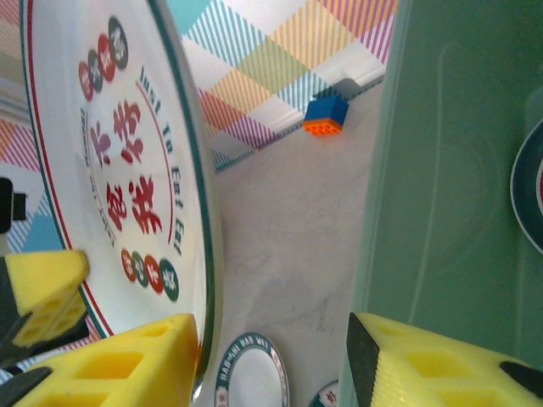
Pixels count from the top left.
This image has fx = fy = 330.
Question: depth check: the spot at pixel (x=286, y=71) beyond the spot at pixel (x=159, y=123)? Reply YES or NO.
Answer: YES

Question: Camera-to-spot at pixel (x=428, y=28) range? Say it as you would aloud.
Answer: twenty-four centimetres

Question: Of the spot at pixel (x=489, y=237) and the spot at pixel (x=296, y=366), which is a longer way from the camera?
Answer: the spot at pixel (x=296, y=366)

Question: Say the depth of the spot at pixel (x=456, y=211). Say it as you would aloud.
Answer: twenty-five centimetres

Question: From this vantage point, how far off is the spot at pixel (x=538, y=192)? Say it as you would aloud.
Answer: twenty-eight centimetres

